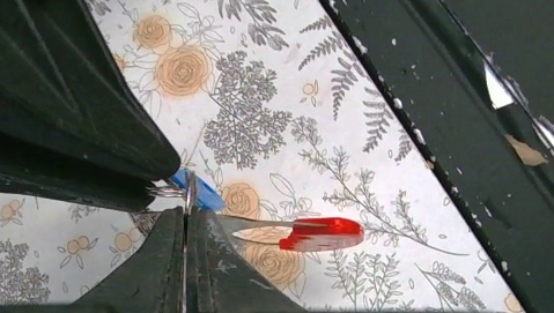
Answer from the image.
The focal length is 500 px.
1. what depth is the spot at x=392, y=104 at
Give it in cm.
33.6
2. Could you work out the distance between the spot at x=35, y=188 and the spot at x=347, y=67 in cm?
24.4
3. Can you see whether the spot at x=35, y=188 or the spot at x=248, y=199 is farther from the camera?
spot at x=248, y=199
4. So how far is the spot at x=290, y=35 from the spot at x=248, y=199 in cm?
12.0
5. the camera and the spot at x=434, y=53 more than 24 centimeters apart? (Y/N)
Y
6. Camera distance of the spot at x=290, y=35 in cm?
35.4
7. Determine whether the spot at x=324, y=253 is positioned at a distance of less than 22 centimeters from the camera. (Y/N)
N
